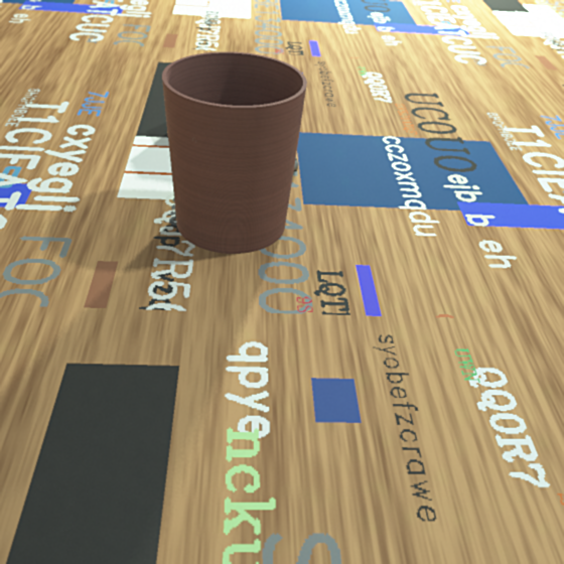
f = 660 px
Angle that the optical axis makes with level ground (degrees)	38
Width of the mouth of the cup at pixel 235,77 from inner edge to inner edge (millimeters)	66
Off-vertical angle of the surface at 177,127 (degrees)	3
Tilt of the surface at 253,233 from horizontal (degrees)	87
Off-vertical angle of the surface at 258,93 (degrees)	3
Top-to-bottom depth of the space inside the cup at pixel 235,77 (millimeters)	79
